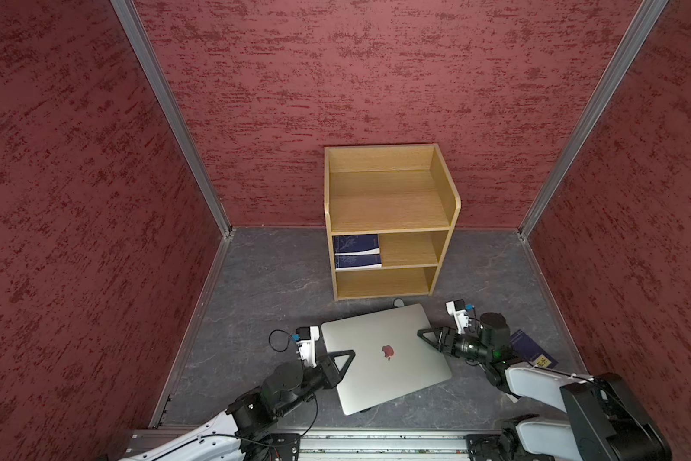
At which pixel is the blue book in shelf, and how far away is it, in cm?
(351, 252), 90.3 cm
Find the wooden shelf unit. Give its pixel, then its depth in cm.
(391, 210), 82.8 cm
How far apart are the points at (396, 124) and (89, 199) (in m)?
0.775
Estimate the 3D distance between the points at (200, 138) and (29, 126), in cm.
48.1
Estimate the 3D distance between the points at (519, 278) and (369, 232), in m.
0.636
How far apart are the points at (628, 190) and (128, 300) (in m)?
1.269
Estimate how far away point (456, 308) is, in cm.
82.2
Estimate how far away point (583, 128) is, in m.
0.927
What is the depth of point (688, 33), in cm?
65.0
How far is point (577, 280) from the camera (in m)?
0.976
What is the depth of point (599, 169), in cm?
89.3
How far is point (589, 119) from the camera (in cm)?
90.3
